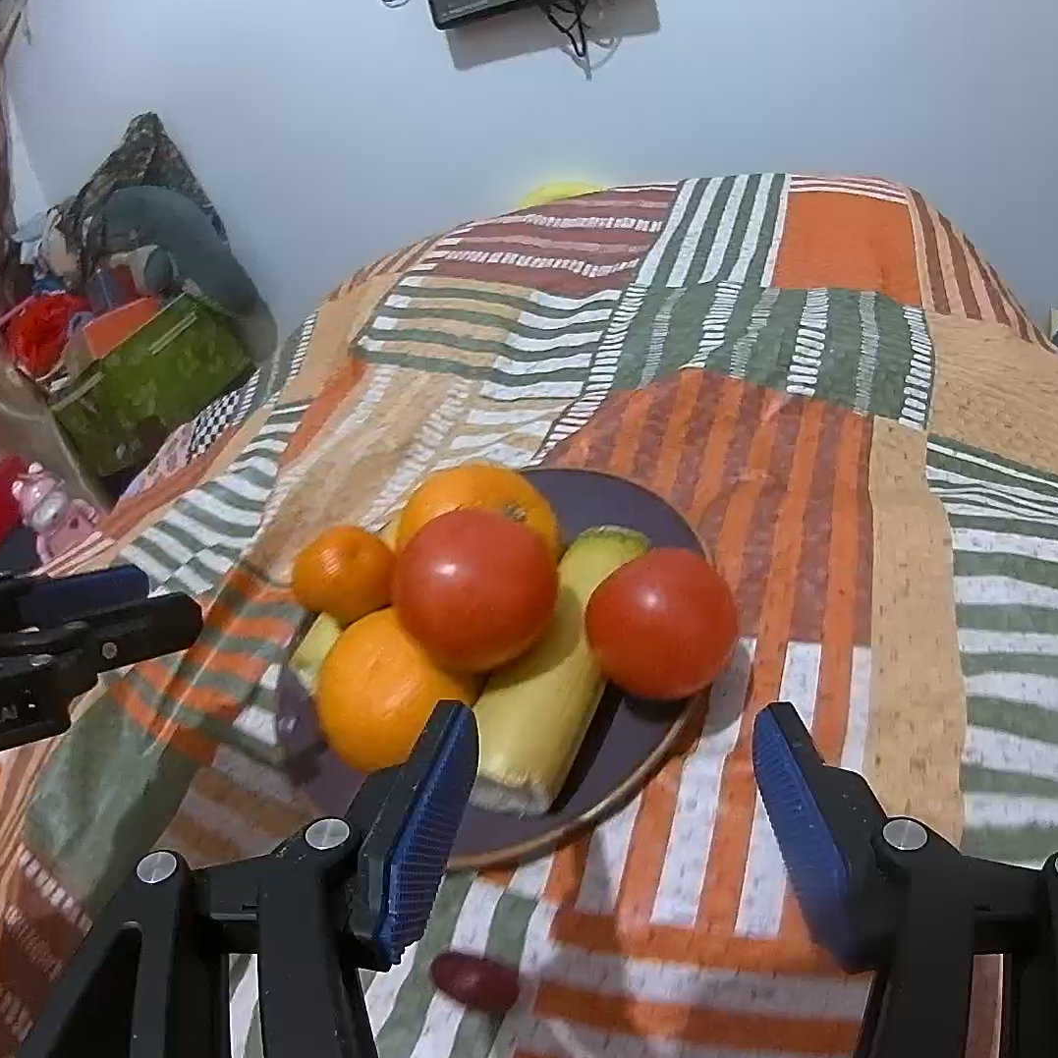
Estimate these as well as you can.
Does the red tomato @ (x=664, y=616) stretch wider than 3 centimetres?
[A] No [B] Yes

[B] Yes

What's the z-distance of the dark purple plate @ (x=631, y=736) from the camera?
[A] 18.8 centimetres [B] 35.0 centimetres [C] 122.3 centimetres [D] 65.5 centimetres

[A] 18.8 centimetres

